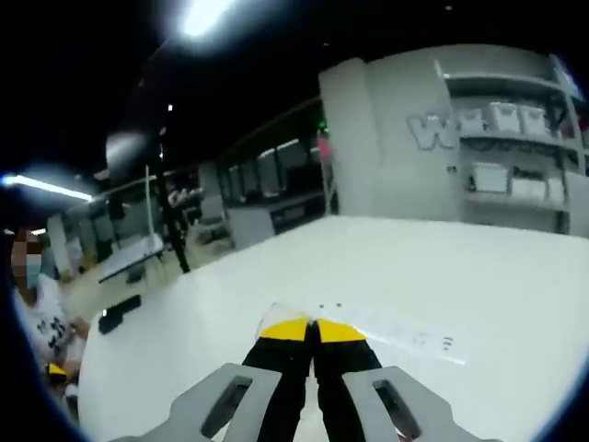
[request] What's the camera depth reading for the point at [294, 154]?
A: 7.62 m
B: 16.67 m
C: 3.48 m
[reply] C
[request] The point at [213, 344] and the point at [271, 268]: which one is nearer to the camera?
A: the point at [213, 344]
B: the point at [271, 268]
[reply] A
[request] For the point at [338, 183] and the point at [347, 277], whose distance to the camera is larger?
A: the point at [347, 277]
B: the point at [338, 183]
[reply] B
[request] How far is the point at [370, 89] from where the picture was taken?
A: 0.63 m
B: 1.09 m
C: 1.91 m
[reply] C
